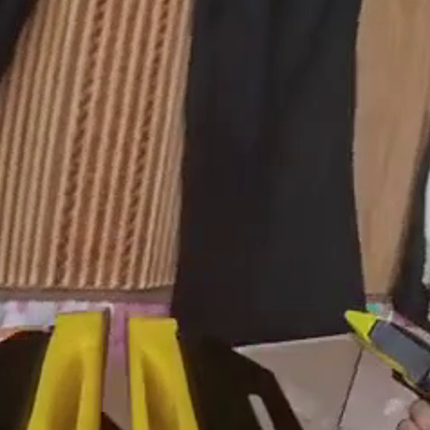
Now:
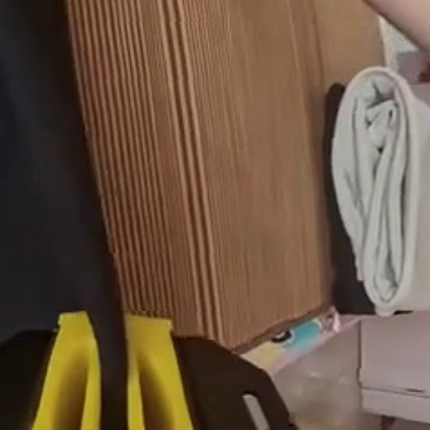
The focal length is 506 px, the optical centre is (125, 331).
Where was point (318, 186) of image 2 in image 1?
[411, 189]
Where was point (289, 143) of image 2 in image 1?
[404, 138]
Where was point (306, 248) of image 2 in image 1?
[392, 234]
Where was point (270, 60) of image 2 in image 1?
[409, 61]
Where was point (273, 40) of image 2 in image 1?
[415, 47]
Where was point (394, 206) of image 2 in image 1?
out of view
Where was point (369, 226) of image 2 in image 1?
out of view
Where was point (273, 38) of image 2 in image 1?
[416, 45]
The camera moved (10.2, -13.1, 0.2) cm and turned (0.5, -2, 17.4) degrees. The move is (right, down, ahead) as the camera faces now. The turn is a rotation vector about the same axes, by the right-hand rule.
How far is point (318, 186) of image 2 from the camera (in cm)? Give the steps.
Same point in image 1: (411, 189)
Lens distortion: too large to triangulate
Depth by eye ≈ 66.4 cm
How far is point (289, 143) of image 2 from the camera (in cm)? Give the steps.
Same point in image 1: (404, 138)
Lens distortion: too large to triangulate
Depth by eye ≈ 60.6 cm
